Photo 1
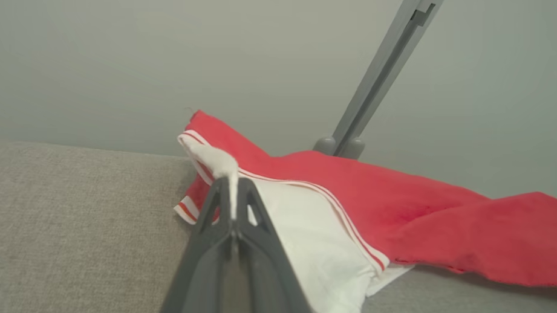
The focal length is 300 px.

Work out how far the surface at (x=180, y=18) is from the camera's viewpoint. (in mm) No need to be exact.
around 342 mm

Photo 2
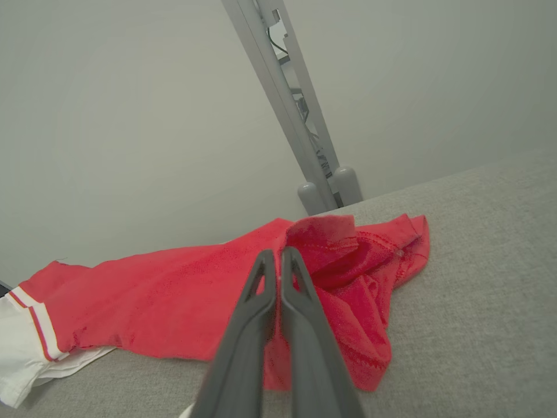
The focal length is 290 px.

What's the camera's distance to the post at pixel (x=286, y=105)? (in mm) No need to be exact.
around 465 mm

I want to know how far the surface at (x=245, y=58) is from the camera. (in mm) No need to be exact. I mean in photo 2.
around 433 mm

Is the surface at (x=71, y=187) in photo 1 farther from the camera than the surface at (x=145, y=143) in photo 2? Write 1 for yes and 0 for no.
0

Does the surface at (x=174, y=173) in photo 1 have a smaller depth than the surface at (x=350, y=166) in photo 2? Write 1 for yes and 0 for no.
1

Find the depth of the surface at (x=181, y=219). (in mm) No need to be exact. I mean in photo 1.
around 201 mm

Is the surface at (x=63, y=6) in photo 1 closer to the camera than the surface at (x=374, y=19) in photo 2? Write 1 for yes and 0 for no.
1

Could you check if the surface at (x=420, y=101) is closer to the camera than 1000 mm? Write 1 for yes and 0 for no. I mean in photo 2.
1

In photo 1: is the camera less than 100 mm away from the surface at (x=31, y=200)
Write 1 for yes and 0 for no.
0

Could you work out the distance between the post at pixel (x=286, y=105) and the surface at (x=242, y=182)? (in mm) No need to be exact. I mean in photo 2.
around 168 mm

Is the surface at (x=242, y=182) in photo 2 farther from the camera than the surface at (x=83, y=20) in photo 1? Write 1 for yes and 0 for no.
1

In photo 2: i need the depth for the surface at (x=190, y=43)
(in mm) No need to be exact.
around 428 mm

